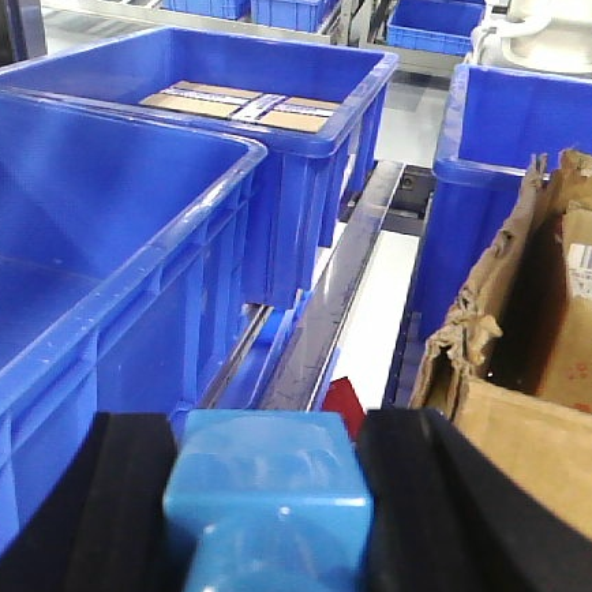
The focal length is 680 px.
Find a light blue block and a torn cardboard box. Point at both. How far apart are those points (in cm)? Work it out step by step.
Light blue block: at (265, 497), depth ~ 9.2 cm
Torn cardboard box: at (591, 382), depth ~ 34.9 cm
Offset across the image ~ 17.1 cm
Depth offset = 34.9 - 9.2 = 25.7 cm
Distance = sqrt(offset across the image**2 + depth offset**2) = sqrt(17.1**2 + 25.7**2) = 30.9 cm
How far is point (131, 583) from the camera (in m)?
0.075
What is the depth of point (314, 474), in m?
0.097
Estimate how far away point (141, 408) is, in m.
0.397
